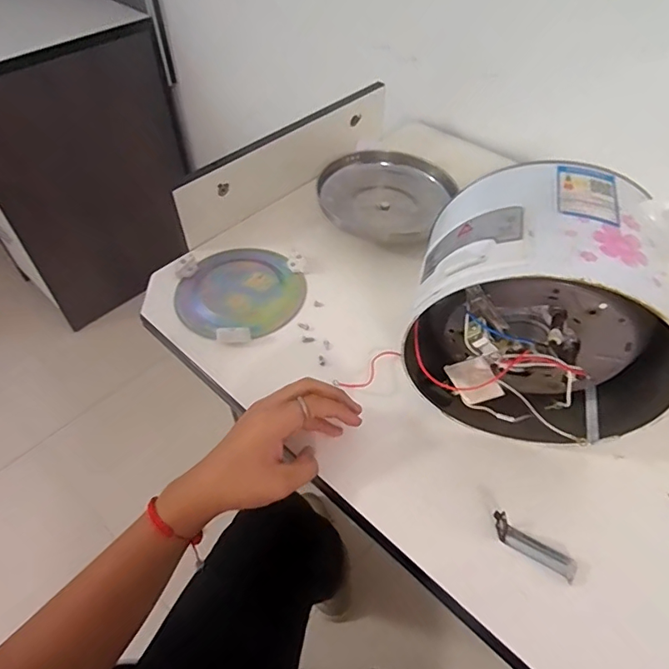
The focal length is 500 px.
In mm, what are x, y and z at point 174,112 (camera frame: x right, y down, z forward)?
(-441, -611, 1378)

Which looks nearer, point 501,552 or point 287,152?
point 501,552

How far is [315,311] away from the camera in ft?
1.94

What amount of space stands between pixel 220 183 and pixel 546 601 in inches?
22.17

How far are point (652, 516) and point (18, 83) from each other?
136.7 cm

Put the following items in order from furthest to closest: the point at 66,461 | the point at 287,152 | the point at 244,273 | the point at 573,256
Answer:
the point at 66,461 > the point at 287,152 > the point at 244,273 > the point at 573,256

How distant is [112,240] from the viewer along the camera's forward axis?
1478 mm

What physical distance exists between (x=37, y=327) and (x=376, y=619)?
1.28 metres

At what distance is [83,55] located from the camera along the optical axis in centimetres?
113.8

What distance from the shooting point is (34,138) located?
47.52 inches

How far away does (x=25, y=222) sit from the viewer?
52.05 inches

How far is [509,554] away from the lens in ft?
1.35

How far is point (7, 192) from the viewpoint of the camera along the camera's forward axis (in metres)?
1.26

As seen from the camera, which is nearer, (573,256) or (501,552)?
(573,256)

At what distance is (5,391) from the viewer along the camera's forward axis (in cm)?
149.4

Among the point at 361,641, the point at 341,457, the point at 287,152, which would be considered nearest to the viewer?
the point at 341,457

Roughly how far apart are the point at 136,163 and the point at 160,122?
0.14m

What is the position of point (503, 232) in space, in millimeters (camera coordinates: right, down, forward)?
(124, -74, 367)

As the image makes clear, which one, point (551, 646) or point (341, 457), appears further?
point (341, 457)

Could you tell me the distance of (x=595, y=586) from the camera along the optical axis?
39.2 centimetres

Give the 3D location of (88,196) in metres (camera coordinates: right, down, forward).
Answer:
(-0.682, -0.384, 1.385)

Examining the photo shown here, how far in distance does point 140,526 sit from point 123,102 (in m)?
1.23

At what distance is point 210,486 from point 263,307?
0.779 feet
